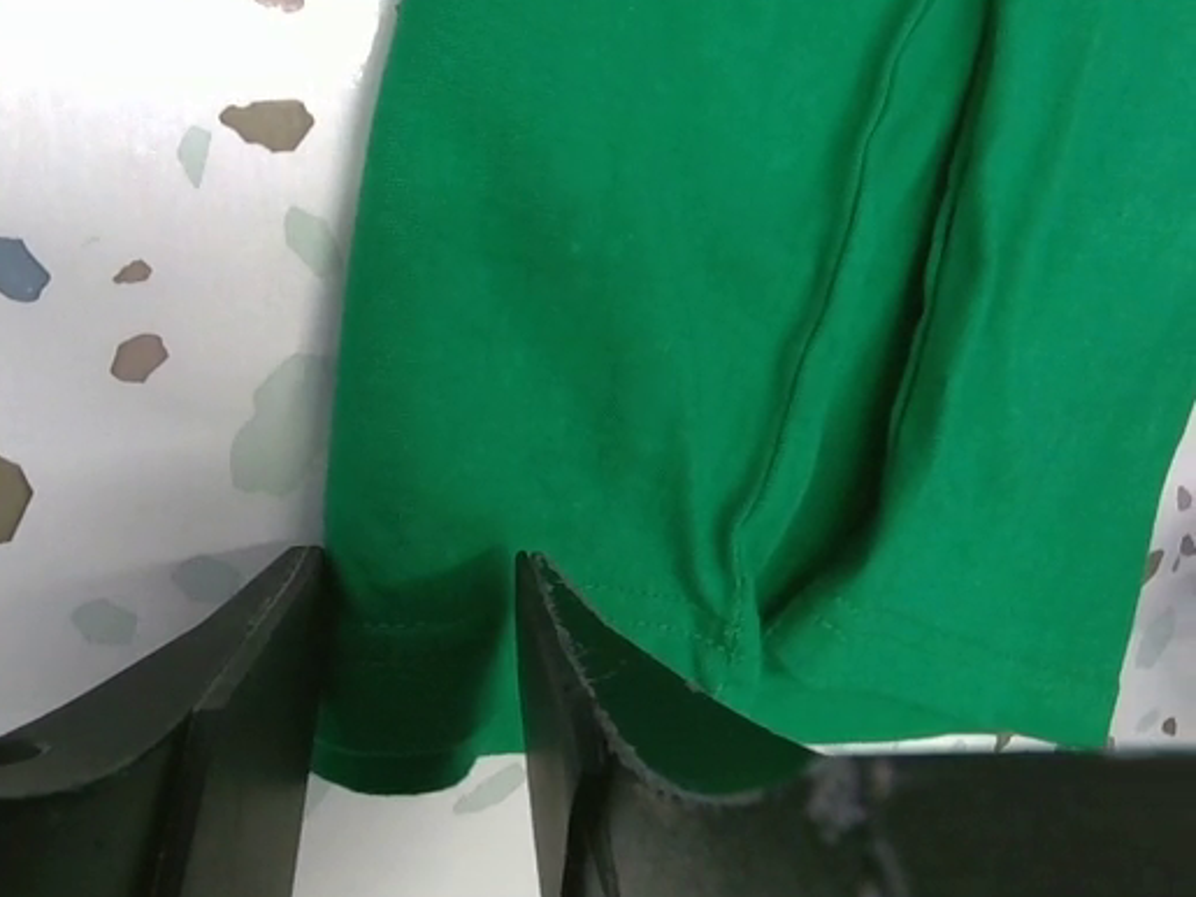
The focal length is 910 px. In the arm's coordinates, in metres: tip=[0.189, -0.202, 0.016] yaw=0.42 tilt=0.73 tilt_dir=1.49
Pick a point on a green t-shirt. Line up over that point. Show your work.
Green t-shirt: at (709, 273)
Spot straight below the gripper: (405, 557)
Gap right in the picture ≈ 0.063 m
Gap up in the picture ≈ 0.048 m
Picture right, in the arm's axes = (cos(yaw), sin(yaw)) = (cos(0.42), sin(0.42)) = (0.913, 0.408)
Picture up, in the arm's axes = (-sin(yaw), cos(yaw)) = (-0.408, 0.913)
Move = gap right · picture right + gap up · picture up = 0.063 · (0.913, 0.408) + 0.048 · (-0.408, 0.913) = (0.038, 0.070) m
Goal = tip + move = (0.189, -0.202) + (0.038, 0.070) = (0.227, -0.132) m
Length of the move = √(0.038² + 0.070²) = 0.080 m
Lined up before moving (within 0.02 m)? 0.080 ≥ 0.02, so no
